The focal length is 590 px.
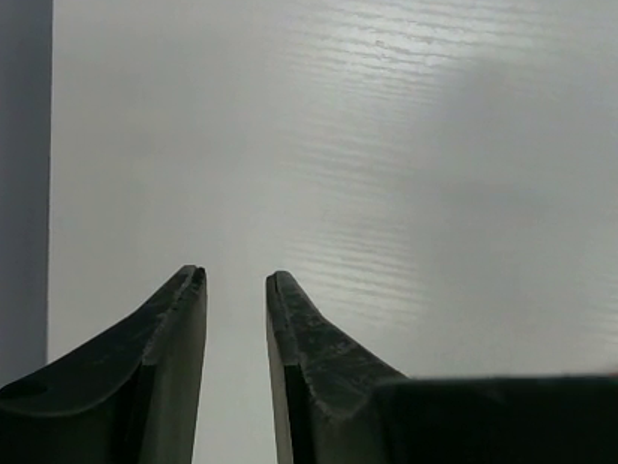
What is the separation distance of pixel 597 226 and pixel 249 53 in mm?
155

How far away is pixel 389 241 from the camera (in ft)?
0.831

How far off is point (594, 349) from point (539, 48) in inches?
4.68

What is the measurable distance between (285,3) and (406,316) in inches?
5.60

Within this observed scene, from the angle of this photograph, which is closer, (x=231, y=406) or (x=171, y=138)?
(x=171, y=138)

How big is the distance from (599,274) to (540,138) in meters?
0.057

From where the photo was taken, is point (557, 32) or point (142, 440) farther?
point (557, 32)

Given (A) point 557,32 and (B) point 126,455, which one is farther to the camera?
(A) point 557,32

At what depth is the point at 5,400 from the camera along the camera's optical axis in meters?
0.068

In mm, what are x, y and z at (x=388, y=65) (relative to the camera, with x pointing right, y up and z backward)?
(31, 67, -237)

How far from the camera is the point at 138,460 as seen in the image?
3.14 inches

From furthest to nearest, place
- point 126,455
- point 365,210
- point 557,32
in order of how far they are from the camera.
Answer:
point 365,210
point 557,32
point 126,455

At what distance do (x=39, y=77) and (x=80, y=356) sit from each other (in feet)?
0.767

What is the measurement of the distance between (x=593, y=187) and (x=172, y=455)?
0.187m

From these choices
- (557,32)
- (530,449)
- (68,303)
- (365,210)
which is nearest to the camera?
(530,449)

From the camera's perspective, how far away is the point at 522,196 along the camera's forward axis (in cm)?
23.6

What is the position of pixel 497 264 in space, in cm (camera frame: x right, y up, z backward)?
(7.5, -1.3, -24.4)

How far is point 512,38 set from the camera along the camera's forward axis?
0.224 meters

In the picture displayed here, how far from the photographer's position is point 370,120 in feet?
0.800

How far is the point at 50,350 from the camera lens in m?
0.312

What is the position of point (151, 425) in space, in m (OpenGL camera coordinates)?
(-0.024, -0.030, -0.090)

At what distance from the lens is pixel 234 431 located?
0.294 m

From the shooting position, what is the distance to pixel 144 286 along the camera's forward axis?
0.287 m
